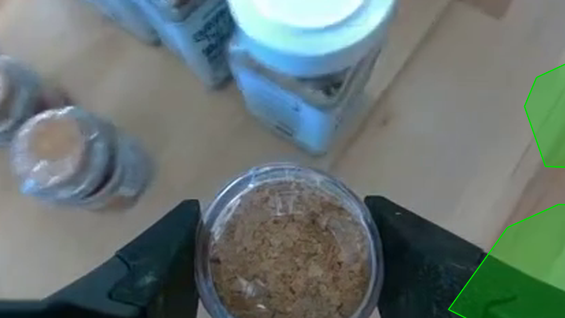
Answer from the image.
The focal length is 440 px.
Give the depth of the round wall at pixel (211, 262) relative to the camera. Roughly 3.5 inches from the viewpoint.
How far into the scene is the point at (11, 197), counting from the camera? It's 8.7 inches away.
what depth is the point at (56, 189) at It's 6.3 inches away.
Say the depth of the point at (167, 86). The depth is 9.0 inches.
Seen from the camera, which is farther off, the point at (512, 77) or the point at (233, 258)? My answer is the point at (512, 77).
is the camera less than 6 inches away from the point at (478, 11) no
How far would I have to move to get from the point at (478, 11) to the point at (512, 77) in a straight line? It's about 1.8 inches.
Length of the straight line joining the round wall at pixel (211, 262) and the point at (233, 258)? Somewhere around 0.2 inches.
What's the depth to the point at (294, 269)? Looks like 3.5 inches.
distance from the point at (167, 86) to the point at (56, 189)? Somewhere around 3.4 inches.
